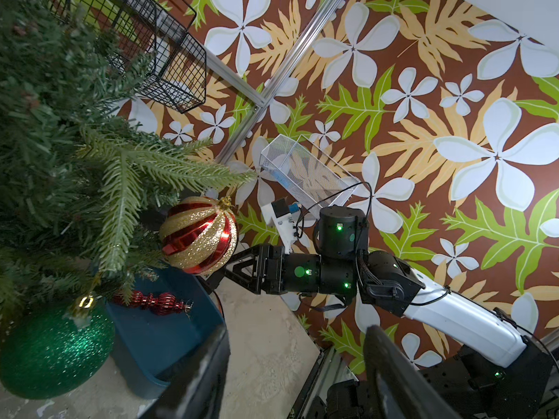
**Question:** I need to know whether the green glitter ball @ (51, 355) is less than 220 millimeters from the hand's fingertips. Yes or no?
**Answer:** yes

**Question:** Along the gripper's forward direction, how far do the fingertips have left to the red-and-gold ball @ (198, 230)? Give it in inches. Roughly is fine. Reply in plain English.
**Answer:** The forward offset of the red-and-gold ball @ (198, 230) from the gripper's fingertips along the tool axis is 5 inches.

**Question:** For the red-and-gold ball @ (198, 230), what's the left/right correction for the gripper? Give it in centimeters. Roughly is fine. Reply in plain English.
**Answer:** Laterally, the red-and-gold ball @ (198, 230) lies away from the gripper tips by 9 centimeters left.

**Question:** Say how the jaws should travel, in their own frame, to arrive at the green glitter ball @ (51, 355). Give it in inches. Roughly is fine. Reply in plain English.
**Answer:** The TCP reaches the green glitter ball @ (51, 355) after a tool-frame translation of 6 inches left, 2 inches down and 1 inch forward.

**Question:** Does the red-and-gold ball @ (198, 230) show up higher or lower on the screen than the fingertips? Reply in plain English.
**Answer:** The red-and-gold ball @ (198, 230) is higher in the 2D image.

